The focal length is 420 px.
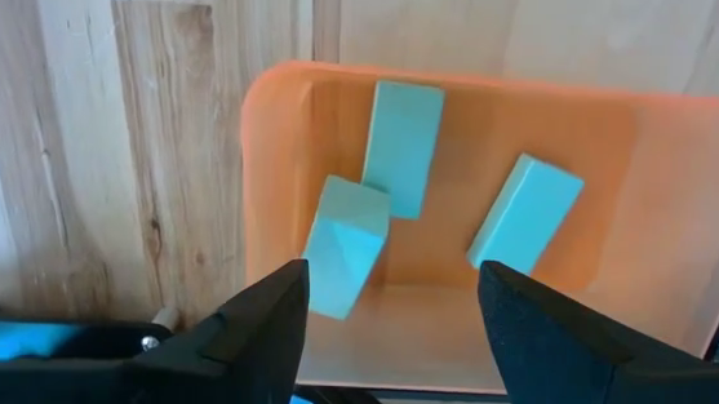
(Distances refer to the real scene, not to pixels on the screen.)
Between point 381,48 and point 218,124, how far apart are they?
3.37 inches

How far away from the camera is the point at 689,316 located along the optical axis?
24.4cm

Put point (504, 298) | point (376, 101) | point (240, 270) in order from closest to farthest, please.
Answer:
point (504, 298)
point (376, 101)
point (240, 270)

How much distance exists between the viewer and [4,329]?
8.70 inches

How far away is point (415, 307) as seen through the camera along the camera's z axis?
22.5 centimetres

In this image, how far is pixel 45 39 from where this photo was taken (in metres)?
0.189

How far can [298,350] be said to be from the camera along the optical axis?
0.093 meters

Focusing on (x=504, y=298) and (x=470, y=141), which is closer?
(x=504, y=298)

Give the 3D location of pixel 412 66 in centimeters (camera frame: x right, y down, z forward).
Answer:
(2.5, -6.3, 19.5)

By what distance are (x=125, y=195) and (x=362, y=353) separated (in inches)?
5.69

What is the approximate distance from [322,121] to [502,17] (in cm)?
9.5

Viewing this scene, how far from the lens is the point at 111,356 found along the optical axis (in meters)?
0.222

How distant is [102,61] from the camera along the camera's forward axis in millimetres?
193

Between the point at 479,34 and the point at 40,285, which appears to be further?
the point at 40,285

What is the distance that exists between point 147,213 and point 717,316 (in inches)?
13.08

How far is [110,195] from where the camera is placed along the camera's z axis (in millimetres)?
216

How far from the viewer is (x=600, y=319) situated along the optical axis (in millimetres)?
74

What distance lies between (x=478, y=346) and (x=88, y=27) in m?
0.238

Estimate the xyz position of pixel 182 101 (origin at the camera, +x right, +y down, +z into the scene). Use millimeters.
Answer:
(-84, -48, 200)

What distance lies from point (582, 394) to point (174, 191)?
7.97 inches

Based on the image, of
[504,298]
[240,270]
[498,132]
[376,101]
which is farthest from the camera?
[240,270]

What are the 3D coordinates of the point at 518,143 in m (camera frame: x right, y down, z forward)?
(0.079, -0.029, 0.207)

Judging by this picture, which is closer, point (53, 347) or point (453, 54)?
point (453, 54)
